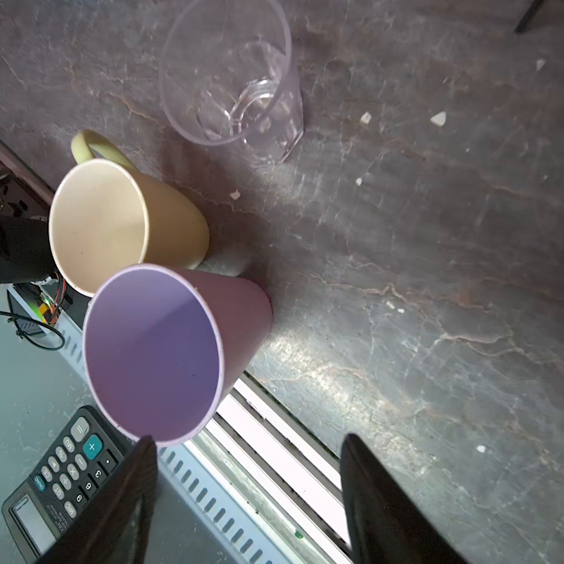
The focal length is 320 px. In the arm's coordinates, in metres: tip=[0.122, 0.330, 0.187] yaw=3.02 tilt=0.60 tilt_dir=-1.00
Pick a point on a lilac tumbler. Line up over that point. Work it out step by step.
Lilac tumbler: at (157, 379)
Spot straight below the gripper: (327, 337)
Error right in the image ≈ -0.093 m
Error up in the image ≈ -0.014 m
Image right, in the arm's axes = (cos(yaw), sin(yaw)) = (cos(3.02), sin(3.02)) = (-0.993, 0.121)
Image up, in the arm's axes = (-sin(yaw), cos(yaw)) = (-0.121, -0.993)
Move = error right · image right + error up · image up = -0.093 · (-0.993, 0.121) + (-0.014) · (-0.121, -0.993) = (0.094, 0.003) m
New position = tip + move = (0.122, 0.330) + (0.094, 0.003) = (0.216, 0.333) m
Distance to move = √(0.094² + 0.003²) = 0.094 m
Lined up before moving (within 0.02 m)? 0.094 ≥ 0.02, so no
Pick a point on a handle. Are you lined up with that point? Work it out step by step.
Handle: at (88, 139)
Spot straight below the gripper: (327, 337)
Error right in the image ≈ -0.156 m
Error up in the image ≈ 0.139 m
Image right, in the arm's axes = (cos(yaw), sin(yaw)) = (cos(3.02), sin(3.02)) = (-0.993, 0.121)
Image up, in the arm's axes = (-sin(yaw), cos(yaw)) = (-0.121, -0.993)
Move = error right · image right + error up · image up = -0.156 · (-0.993, 0.121) + 0.139 · (-0.121, -0.993) = (0.138, -0.157) m
New position = tip + move = (0.122, 0.330) + (0.138, -0.157) = (0.260, 0.173) m
Distance to move = √(0.138² + (-0.157)²) = 0.209 m
Lined up (within 0.02 m)? 0.209 ≥ 0.02, so no
